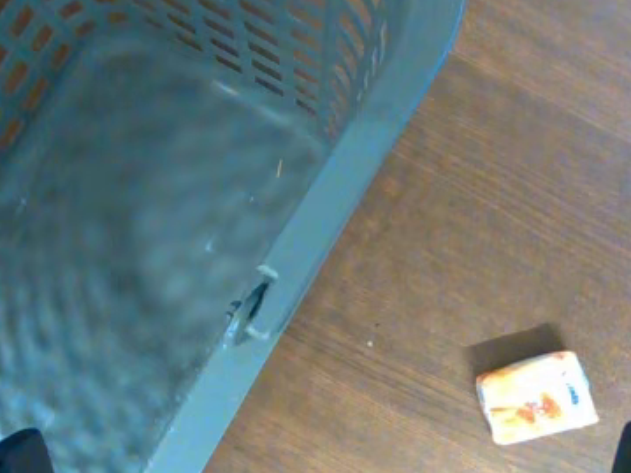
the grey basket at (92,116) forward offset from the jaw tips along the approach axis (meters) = 0.383
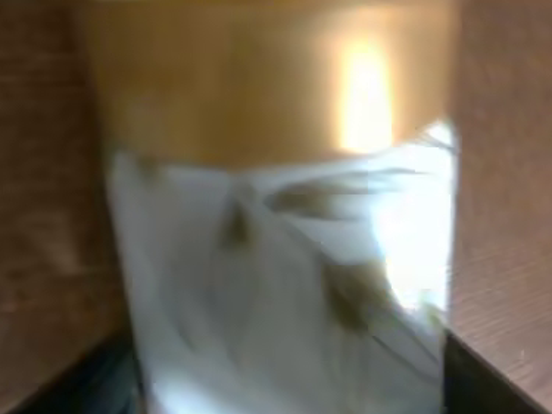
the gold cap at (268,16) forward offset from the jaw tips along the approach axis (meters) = 0.019
